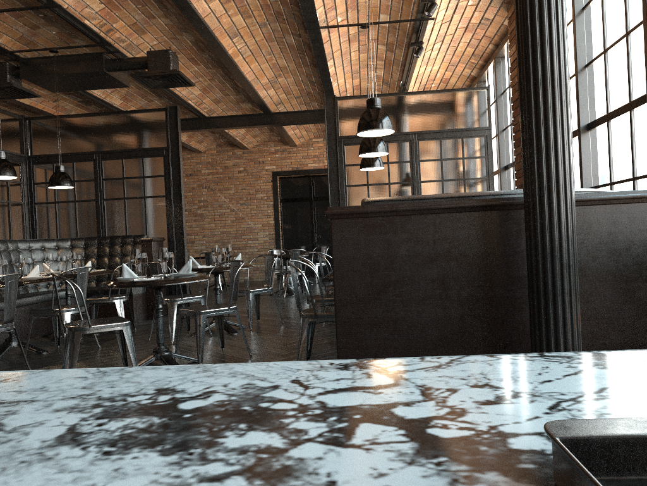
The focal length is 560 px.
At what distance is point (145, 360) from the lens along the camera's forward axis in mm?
4528

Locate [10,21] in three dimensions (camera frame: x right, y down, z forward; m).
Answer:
(-3.55, -2.51, 6.36)

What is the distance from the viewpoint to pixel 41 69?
697cm

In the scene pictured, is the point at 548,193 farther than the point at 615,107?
No

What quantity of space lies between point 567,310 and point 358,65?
7.13 metres

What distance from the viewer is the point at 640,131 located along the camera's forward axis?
405 centimetres

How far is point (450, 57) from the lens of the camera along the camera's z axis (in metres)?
8.62

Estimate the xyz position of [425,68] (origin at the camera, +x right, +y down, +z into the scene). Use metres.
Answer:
(1.62, -2.78, 8.91)

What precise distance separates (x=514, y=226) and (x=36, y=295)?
6.10 metres

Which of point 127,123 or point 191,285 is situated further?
point 191,285

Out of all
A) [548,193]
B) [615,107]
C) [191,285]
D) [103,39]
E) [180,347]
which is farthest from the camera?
[191,285]

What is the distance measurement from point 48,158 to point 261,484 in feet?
30.5

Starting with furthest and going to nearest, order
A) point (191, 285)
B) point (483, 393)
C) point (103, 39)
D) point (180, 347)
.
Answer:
point (191, 285) > point (103, 39) > point (180, 347) > point (483, 393)

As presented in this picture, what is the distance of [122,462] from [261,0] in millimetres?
6601

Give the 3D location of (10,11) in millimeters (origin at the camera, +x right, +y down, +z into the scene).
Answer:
(-3133, -2317, 5607)

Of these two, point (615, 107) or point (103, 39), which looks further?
point (103, 39)

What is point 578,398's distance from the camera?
329 mm

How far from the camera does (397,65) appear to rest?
27.7 ft

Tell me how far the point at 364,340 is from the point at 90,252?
21.0 ft

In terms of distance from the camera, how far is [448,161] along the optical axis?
809 cm

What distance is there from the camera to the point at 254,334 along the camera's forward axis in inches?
243

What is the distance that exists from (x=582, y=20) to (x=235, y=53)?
4.32m

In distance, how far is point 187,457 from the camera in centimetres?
27
